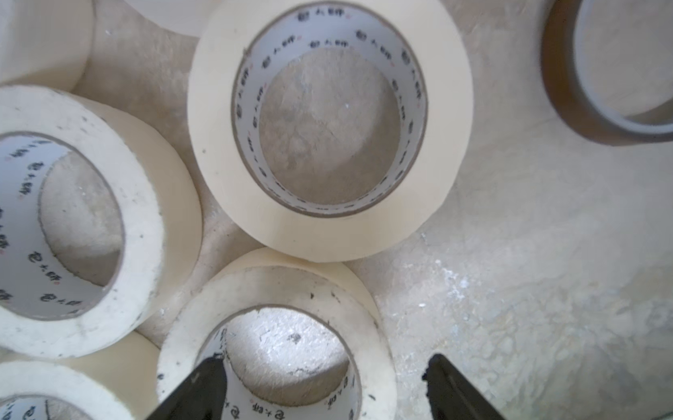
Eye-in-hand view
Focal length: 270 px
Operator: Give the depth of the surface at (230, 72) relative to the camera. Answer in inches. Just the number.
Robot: 4.3
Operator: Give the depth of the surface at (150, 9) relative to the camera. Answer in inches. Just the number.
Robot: 4.5
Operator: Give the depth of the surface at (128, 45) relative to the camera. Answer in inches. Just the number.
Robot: 5.5
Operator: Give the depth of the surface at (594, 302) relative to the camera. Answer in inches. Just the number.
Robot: 6.3
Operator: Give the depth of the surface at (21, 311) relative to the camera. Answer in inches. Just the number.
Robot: 4.7
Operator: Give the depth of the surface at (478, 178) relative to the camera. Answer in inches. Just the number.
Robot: 6.0
